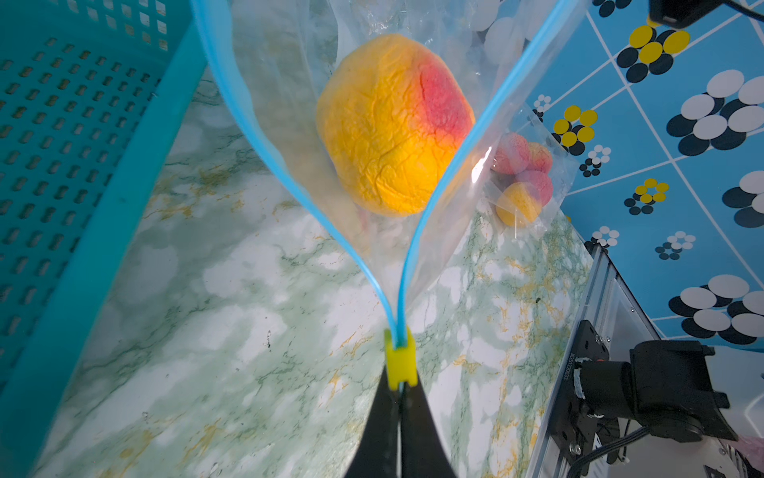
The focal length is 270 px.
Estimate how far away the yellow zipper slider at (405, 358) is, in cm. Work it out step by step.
Physical size ≈ 1.0 cm
Opposite edges: (386, 360), (416, 358)
Size in the image = √((416 − 386)² + (360 − 358)²) = 30 px
Distance = focal length × physical size / size in the image = 270 × 1.0 / 30 = 9.0 cm
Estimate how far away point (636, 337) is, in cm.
54.0
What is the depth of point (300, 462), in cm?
19.9
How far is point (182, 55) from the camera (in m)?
0.149
